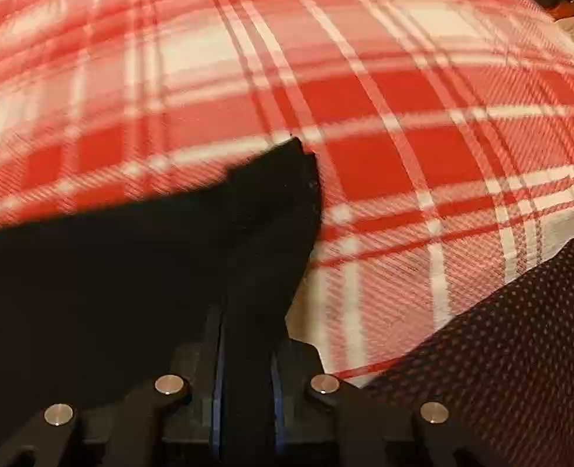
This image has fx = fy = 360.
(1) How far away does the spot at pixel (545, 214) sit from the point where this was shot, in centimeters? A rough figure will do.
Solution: That's 15 cm.
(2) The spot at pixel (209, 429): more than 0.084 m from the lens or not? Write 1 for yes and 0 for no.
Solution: 0
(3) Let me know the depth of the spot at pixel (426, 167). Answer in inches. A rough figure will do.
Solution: 6 in.
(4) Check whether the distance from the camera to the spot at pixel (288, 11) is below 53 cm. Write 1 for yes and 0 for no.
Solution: 1
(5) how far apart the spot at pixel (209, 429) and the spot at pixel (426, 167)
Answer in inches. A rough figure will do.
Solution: It's about 6 in.
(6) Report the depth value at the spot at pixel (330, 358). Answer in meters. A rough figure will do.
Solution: Somewhere near 0.13 m.
